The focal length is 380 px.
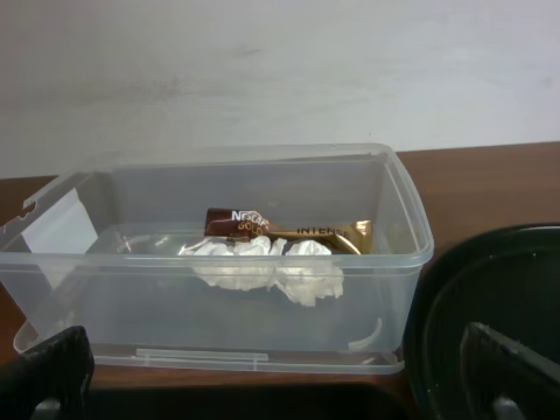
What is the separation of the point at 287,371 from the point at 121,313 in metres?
0.128

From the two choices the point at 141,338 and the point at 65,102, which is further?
the point at 65,102

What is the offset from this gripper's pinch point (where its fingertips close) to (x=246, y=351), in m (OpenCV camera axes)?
(-0.025, 0.076, 0.199)

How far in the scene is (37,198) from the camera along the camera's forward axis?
32.3 cm

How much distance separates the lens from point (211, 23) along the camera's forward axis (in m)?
0.528

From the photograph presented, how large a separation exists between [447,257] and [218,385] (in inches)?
9.00

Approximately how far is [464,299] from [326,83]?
37.2 cm

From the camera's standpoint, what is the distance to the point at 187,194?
421 millimetres

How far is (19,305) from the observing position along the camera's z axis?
27.9 cm

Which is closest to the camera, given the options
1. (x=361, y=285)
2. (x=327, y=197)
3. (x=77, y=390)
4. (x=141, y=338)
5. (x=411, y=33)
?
(x=77, y=390)

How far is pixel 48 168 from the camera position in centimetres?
63.5

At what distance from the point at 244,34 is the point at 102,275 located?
16.30 inches

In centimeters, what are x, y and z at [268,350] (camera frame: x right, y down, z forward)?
(-0.9, 10.9, 29.3)

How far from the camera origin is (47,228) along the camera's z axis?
0.328m

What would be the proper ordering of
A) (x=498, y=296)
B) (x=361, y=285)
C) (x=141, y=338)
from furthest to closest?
(x=498, y=296)
(x=141, y=338)
(x=361, y=285)

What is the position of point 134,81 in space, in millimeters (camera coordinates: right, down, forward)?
(-218, -193, 564)

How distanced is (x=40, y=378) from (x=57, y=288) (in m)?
0.218

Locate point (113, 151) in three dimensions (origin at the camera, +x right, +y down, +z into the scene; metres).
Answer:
(-0.273, -0.097, 0.620)

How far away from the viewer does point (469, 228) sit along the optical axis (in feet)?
1.398

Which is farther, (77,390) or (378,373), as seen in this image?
(378,373)

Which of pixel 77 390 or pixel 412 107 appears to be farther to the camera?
pixel 412 107

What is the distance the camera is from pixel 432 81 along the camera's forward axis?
0.570m

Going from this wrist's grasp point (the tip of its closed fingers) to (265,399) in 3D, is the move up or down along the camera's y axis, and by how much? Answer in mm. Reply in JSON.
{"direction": "down", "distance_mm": 97}

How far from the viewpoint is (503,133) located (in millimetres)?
614

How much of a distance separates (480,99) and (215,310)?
1.761 ft

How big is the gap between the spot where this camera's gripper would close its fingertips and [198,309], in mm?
181

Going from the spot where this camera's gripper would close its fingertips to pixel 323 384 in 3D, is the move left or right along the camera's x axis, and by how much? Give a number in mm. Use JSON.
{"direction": "right", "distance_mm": 32}
